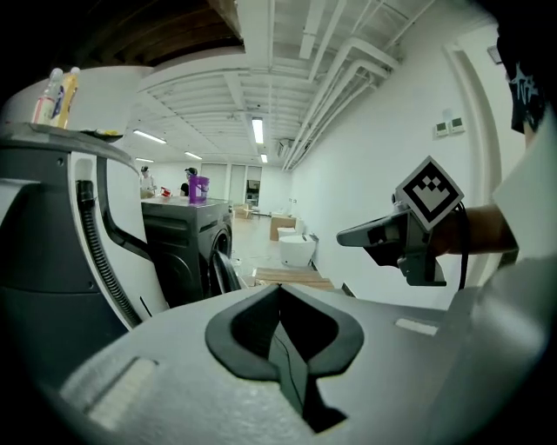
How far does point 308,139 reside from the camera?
275.9 centimetres

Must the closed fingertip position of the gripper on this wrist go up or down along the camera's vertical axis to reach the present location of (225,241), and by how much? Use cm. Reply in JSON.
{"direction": "down", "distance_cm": 11.2}

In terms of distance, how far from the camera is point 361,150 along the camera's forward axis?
124.6 centimetres

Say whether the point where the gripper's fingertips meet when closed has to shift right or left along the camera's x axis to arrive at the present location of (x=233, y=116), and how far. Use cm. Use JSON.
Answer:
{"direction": "left", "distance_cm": 78.8}

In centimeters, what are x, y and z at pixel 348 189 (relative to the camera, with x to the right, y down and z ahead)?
(89.3, -40.2, 150.9)

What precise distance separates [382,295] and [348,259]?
1.875 ft

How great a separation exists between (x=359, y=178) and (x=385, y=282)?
1.078 m

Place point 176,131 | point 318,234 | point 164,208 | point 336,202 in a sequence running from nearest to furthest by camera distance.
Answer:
point 164,208
point 336,202
point 318,234
point 176,131

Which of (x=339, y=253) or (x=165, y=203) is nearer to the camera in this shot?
(x=165, y=203)

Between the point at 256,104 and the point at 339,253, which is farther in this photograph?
the point at 256,104

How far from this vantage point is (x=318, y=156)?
266.1 centimetres

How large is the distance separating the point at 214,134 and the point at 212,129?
33.9 cm

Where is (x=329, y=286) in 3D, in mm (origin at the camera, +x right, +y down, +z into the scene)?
(653, 824, 1489)

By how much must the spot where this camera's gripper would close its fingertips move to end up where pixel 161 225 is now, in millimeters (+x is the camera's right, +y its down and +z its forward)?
(-588, -30, 423)

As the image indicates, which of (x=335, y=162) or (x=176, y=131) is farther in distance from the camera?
(x=176, y=131)

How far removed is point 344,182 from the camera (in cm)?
162.1

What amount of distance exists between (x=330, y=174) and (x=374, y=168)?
103.9cm

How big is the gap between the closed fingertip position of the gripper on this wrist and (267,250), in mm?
2762

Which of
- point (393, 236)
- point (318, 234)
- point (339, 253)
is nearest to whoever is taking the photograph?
point (393, 236)

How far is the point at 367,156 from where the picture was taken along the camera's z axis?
1.151 metres

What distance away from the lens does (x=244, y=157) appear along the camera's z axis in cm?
474.3

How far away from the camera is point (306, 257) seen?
7.255 feet

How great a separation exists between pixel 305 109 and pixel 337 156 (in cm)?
112.1

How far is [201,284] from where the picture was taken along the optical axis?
614 mm

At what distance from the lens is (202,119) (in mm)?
2398

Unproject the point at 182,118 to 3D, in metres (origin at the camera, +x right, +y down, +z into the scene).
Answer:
(-2.251, -2.436, 2.229)

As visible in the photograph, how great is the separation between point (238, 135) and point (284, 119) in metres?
1.583
